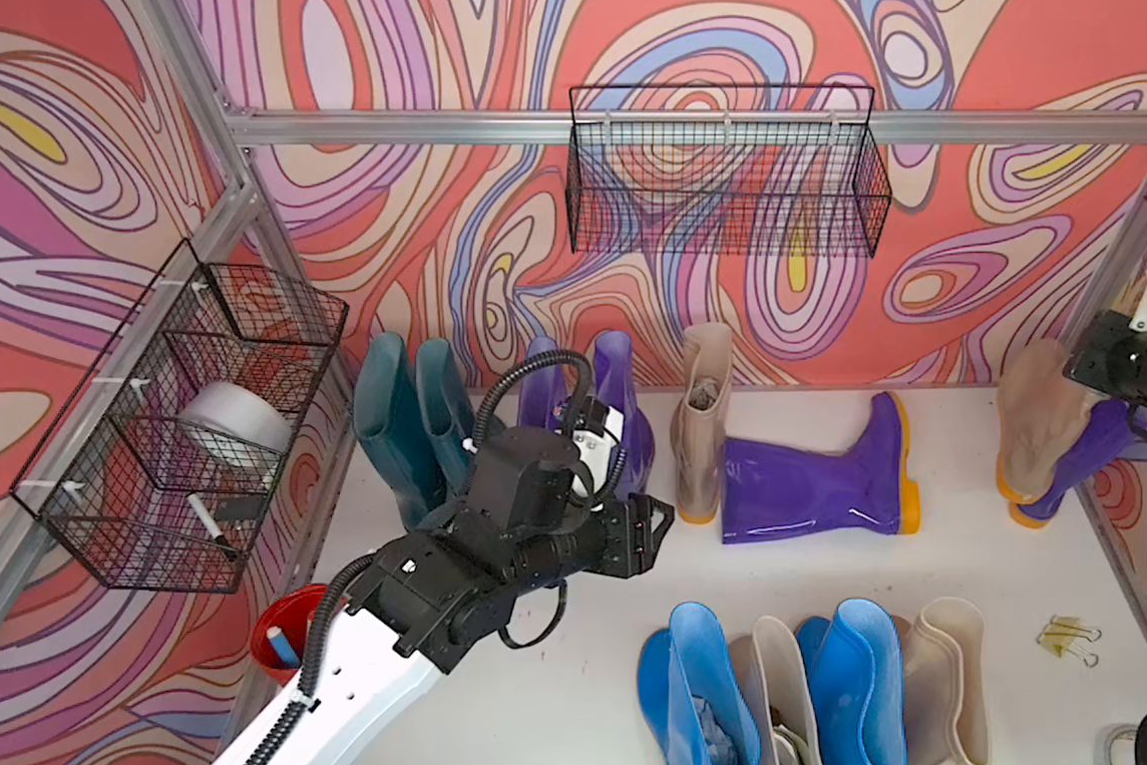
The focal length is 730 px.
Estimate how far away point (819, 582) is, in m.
1.00
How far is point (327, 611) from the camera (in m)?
0.45
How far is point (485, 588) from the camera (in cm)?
46.7
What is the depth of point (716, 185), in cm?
99.7
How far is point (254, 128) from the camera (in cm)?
89.4
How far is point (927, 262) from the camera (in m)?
1.09
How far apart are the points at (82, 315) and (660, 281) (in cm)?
70.0
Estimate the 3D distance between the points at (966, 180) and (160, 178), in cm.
98.6
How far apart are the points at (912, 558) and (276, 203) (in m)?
0.99
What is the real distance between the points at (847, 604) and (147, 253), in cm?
80.6
